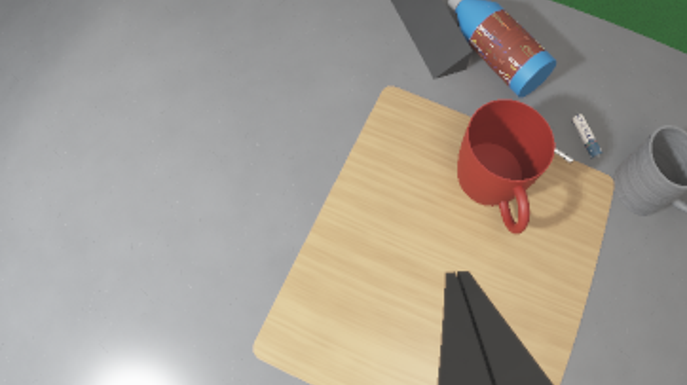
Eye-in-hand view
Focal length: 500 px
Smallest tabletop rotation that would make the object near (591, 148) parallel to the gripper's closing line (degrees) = 73°
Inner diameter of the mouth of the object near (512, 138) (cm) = 7.8 cm
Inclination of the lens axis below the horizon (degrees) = 69°
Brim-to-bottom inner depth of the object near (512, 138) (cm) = 7.5 cm
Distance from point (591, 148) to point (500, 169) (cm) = 10.9 cm
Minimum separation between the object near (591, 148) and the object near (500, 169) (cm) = 8.2 cm
